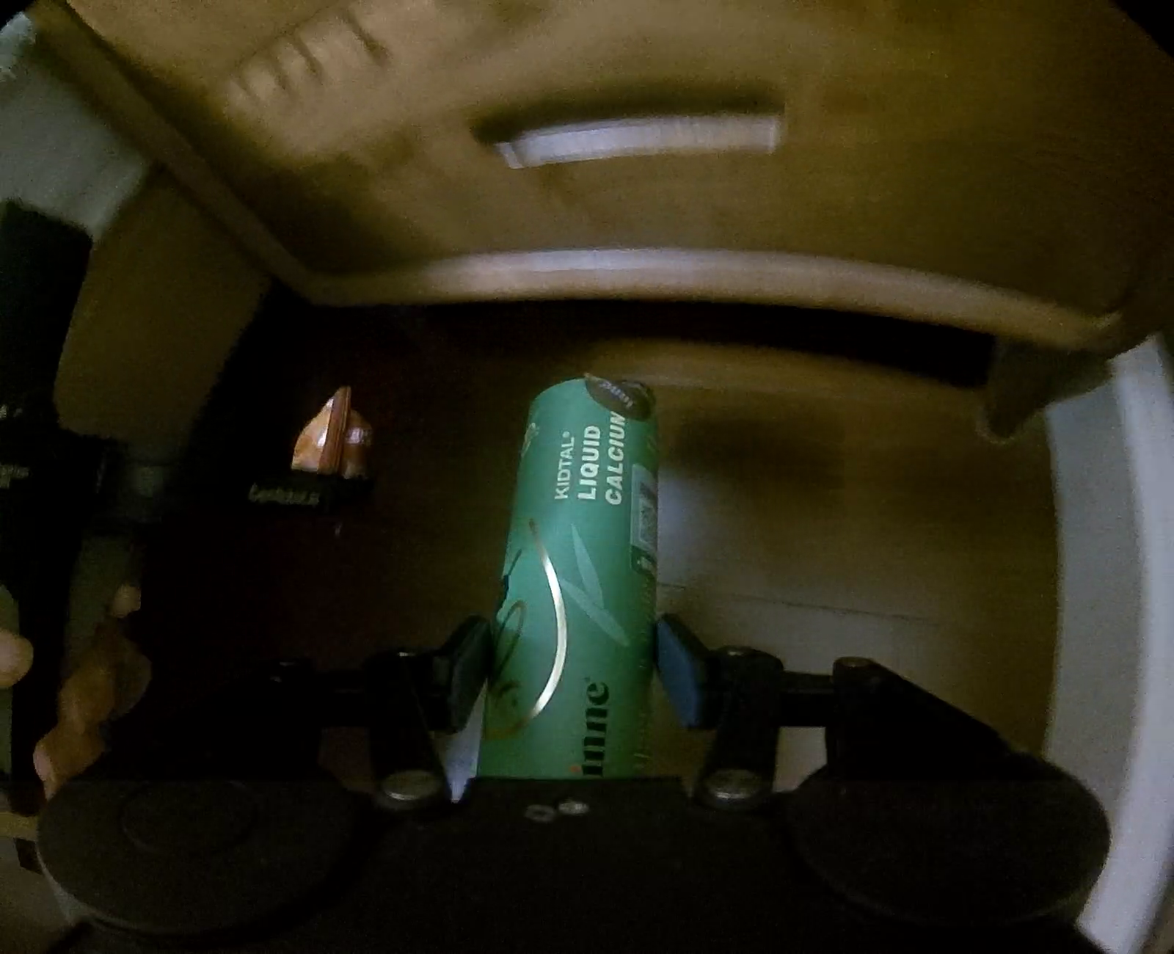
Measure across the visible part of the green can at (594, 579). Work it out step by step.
True size ~ 3.9 cm
Endpoints: (503, 573), (655, 583)
Size in the image = sqrt((655 - 503)**2 + (583 - 573)**2) = 152 px
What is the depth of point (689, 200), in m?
0.205
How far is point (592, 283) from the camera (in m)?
0.268
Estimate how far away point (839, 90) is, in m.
0.126
